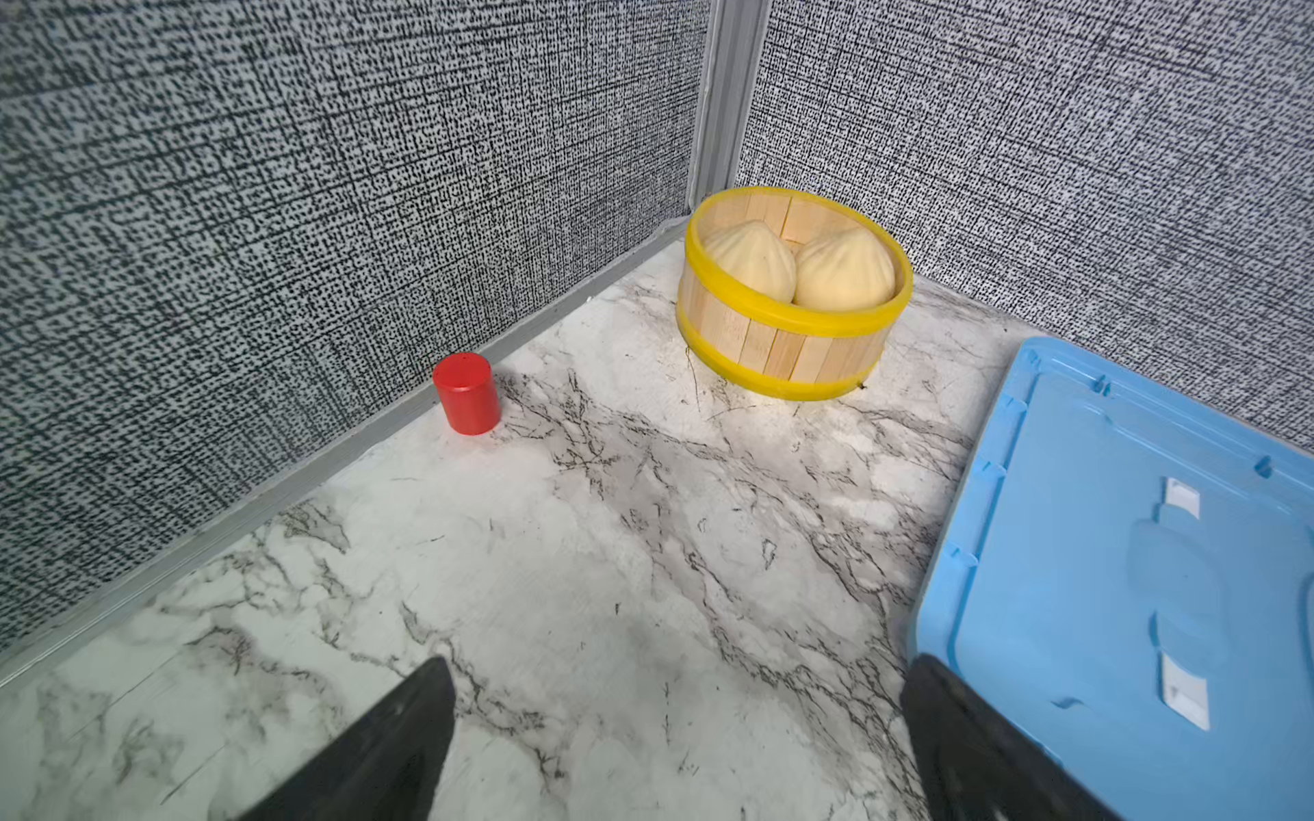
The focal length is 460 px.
The yellow steamer basket at (791, 352) vs the red cup: which is smaller in real life? Return JSON.
Answer:
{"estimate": "red cup"}
In the wrist camera's frame, what's the left/right, up/down and forward/back translation from the yellow steamer basket at (791, 352) to the red cup at (462, 374)? (in mm) A rough figure will do. Positive means right and up and forward. Return JSON.
Answer:
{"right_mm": -190, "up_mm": -18, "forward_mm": -45}
Relative to the yellow steamer basket at (791, 352), tell me if the blue lid is right or left in the image. Return JSON.
Answer:
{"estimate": "right"}
Take the blue lid as the reference point: in the frame, is the red cup up or down from it? Return JSON.
Answer:
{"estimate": "up"}
